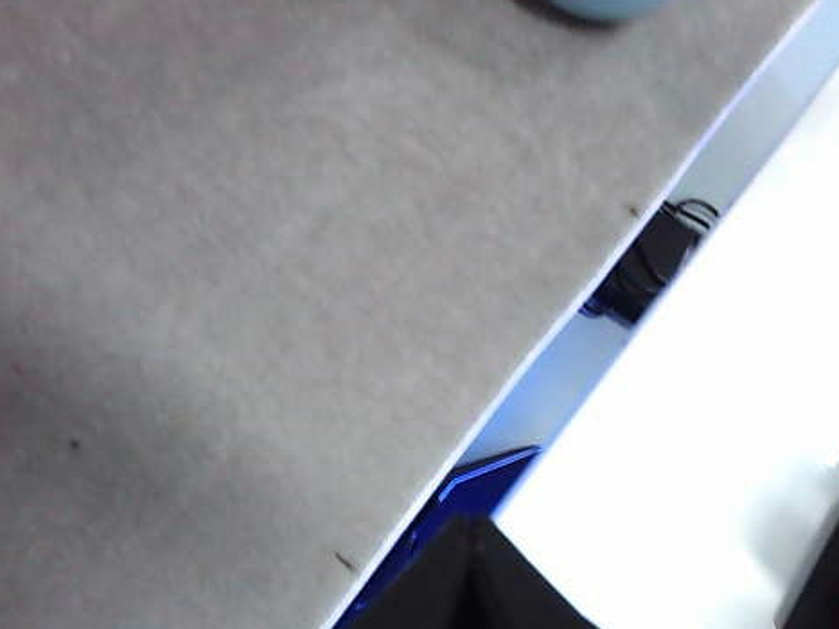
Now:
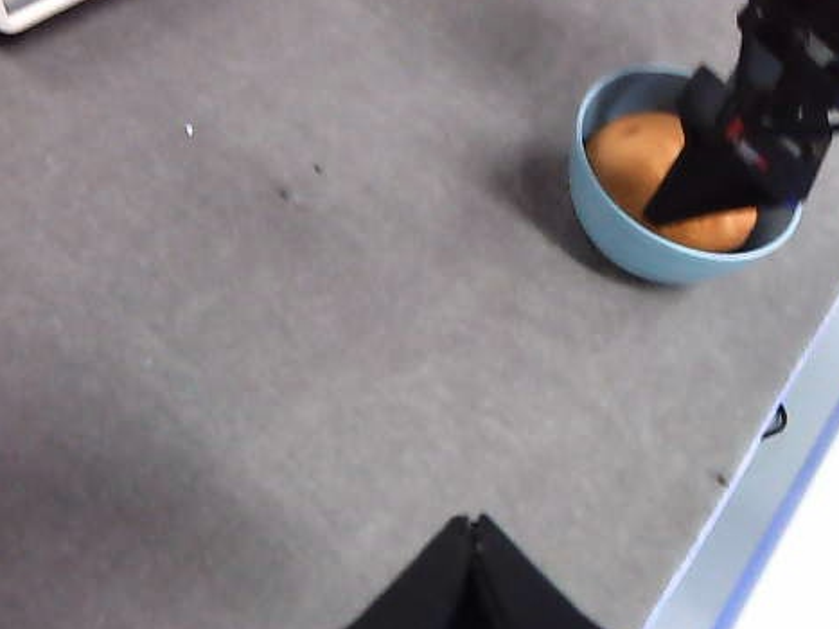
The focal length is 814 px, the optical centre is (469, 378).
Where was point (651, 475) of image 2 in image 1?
[566, 202]
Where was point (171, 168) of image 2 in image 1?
out of view
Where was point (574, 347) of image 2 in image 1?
[498, 79]
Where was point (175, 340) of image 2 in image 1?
[90, 37]
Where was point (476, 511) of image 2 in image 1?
[393, 220]
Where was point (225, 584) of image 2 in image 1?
[143, 264]
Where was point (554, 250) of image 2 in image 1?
out of view
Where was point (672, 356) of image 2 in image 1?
[597, 95]
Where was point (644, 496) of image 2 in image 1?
[557, 220]
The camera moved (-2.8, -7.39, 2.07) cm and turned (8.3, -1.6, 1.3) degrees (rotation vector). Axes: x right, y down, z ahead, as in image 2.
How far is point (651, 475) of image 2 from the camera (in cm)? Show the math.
Same point in image 1: (566, 202)
Lens distortion: small
Without the rotation = (566, 202) rotated by (-8.3, 1.6, -1.3) degrees = (584, 320)
Parallax in y = 320 − 475 = -155 px
Pixels from centre = 320 − 378 = -58 px
Depth = (focal length × move down − pixels from centre × move ahead) ÷ parallax = (814 × (-7.39) − (-58) × 2.07) ÷ (-155) = (-6015.46 − (-120.06)) ÷ (-155) = -5895.4 ÷ (-155) = 38.0 cm
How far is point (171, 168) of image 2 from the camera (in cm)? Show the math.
Same point in image 1: out of view, so can't triangulate
Estimated depth ≈ 39.1 cm
